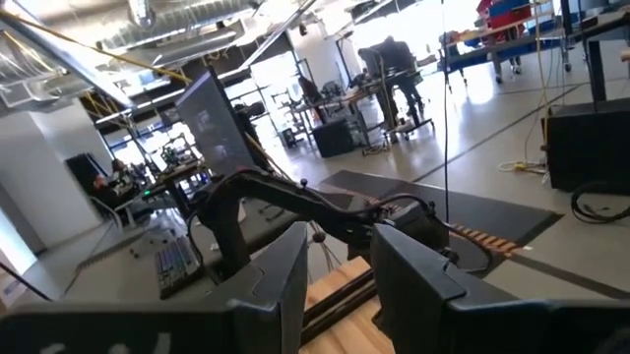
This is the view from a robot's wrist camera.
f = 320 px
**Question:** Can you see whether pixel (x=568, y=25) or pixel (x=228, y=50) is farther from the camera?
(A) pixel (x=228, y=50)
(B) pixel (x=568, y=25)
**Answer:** A

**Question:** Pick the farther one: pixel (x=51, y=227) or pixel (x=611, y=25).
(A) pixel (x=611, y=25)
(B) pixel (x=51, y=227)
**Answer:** B

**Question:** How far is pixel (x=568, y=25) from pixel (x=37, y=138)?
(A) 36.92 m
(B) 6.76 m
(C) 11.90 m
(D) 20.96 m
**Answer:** B

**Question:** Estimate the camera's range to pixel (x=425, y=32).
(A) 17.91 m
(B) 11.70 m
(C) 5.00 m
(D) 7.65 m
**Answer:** C

